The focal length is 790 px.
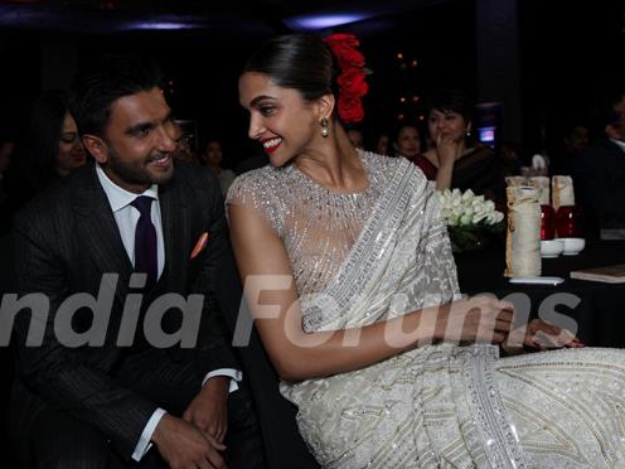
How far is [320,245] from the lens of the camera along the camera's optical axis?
1919 mm

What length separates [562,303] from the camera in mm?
2471

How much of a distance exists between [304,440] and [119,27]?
1385cm

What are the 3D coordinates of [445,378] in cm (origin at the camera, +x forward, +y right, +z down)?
(172, 28, 31)

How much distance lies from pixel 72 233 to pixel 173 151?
389 millimetres

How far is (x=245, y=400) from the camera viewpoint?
2380mm

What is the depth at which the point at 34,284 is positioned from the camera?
7.16 ft

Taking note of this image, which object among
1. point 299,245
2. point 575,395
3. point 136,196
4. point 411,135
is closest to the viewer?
point 575,395

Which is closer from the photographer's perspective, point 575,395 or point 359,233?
point 575,395

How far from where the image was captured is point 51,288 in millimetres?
2208

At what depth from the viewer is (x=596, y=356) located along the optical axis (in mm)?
1638

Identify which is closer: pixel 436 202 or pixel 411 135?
pixel 436 202

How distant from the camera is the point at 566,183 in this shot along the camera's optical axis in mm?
3112

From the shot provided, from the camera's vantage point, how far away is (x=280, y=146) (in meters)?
1.99

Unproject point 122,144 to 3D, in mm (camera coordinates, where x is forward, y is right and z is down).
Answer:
(2335, -567, -269)

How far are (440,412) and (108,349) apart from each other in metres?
1.05

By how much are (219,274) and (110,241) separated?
18.1 inches

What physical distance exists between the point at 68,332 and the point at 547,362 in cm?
129

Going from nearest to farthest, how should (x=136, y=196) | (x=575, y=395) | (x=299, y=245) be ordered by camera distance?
(x=575, y=395) < (x=299, y=245) < (x=136, y=196)

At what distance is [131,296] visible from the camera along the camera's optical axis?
7.53 feet

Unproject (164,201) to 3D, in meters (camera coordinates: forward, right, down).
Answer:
(2.41, -0.45, -0.10)

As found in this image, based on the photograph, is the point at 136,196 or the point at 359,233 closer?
the point at 359,233

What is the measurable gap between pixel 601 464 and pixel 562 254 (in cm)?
162
